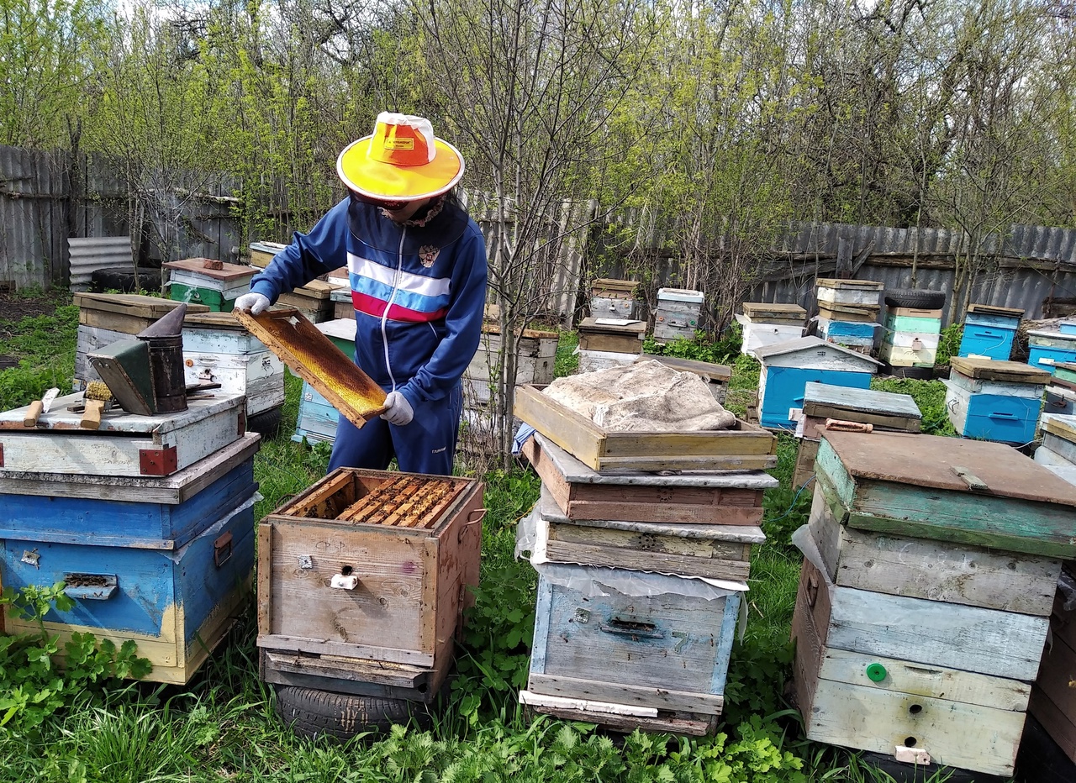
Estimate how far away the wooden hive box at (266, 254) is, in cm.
745.7
